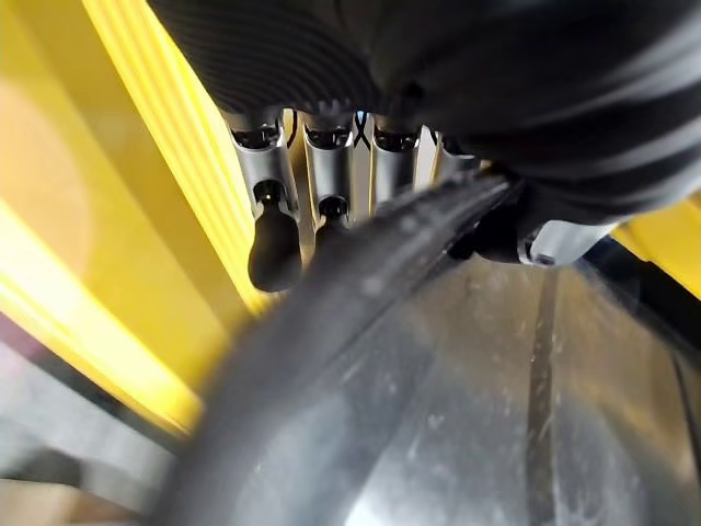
Depth-wise, point (360, 435) or point (654, 116): which comes first?
[A] point (360, 435)
[B] point (654, 116)
B
How far does point (245, 370) lie from the point of view of this shot?
[A] 4.3 centimeters
[B] 8.6 centimeters
[C] 2.1 centimeters
B
At what distance from the camera does point (432, 215) appear?
[A] 7.4 centimeters
[B] 0.7 centimeters
[C] 3.4 centimeters
[D] 1.6 centimeters
A
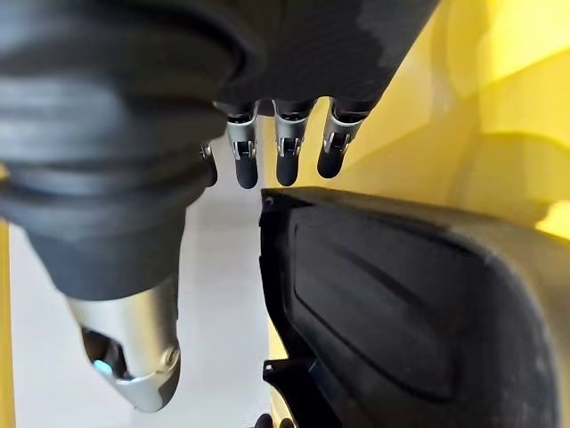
Depth-wise, point (411, 66) or point (326, 60): which comes first?
[A] point (326, 60)
[B] point (411, 66)
A
How far does point (29, 199) lie from the point of view of this shot?
[A] 1.1 centimeters
[B] 9.7 centimeters
[C] 4.6 centimeters
[D] 2.2 centimeters
C
At what distance from the camera does point (535, 108) appear?
[A] 16.7 centimeters
[B] 10.6 centimeters
B
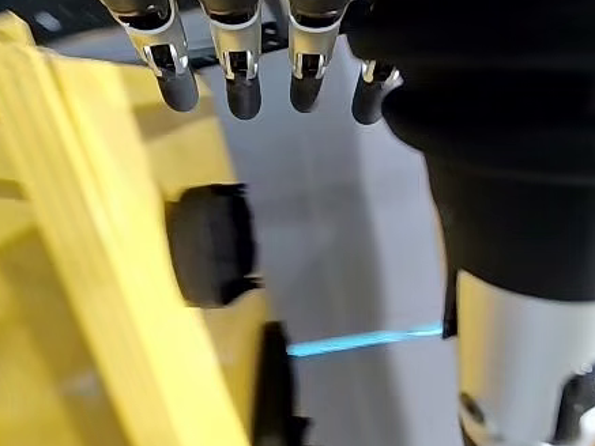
Depth-wise, point (75, 109) or point (392, 433): which comes first?
[A] point (392, 433)
[B] point (75, 109)
B
How far does point (176, 293) lie from the point of view of this shot?
[A] 30.5 centimeters
[B] 15.8 centimeters
[C] 4.2 centimeters
[D] 8.2 centimeters
A
At what distance from the camera does point (57, 63) appear?
[A] 22.2 centimeters
[B] 11.8 centimeters
[C] 41.9 centimeters
[D] 6.3 centimeters
A
